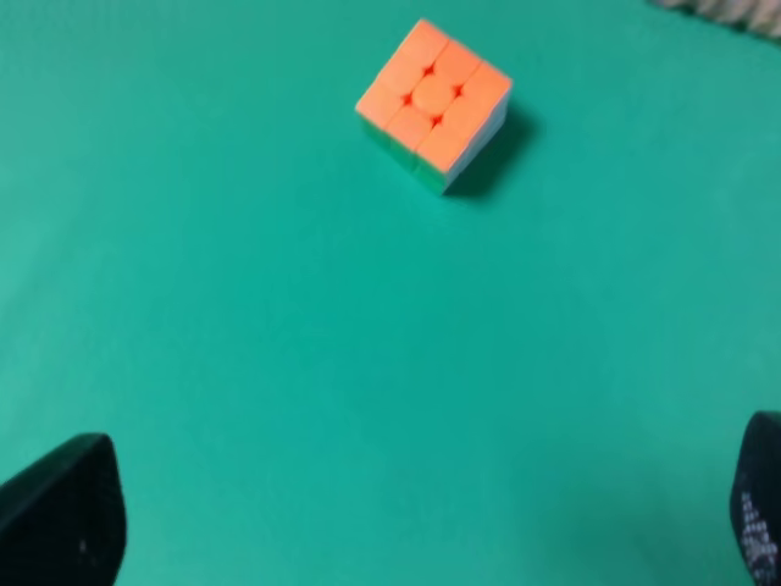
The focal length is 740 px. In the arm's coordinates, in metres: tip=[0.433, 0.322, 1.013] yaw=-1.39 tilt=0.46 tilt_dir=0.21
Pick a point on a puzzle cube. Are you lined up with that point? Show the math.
Puzzle cube: at (435, 104)
Going straight down, the gripper lands at: (410, 380)
Offset right in the image: about 0.014 m
Offset up in the image: about 0.140 m
Image right, in the arm's axes = (cos(yaw), sin(yaw)) = (cos(-1.39), sin(-1.39)) = (0.180, -0.984)
Image up, in the arm's axes = (-sin(yaw), cos(yaw)) = (0.984, 0.180)
Move = offset right * image right + offset up * image up = 0.014 * (0.180, -0.984) + 0.140 * (0.984, 0.180) = (0.140, 0.011) m
New position = tip + move = (0.433, 0.322) + (0.140, 0.011) = (0.573, 0.333) m
Distance to move = sqrt(0.140^2 + 0.011^2) = 0.140 m
Lined up (within 0.02 m)? 0.140 >= 0.02, so no
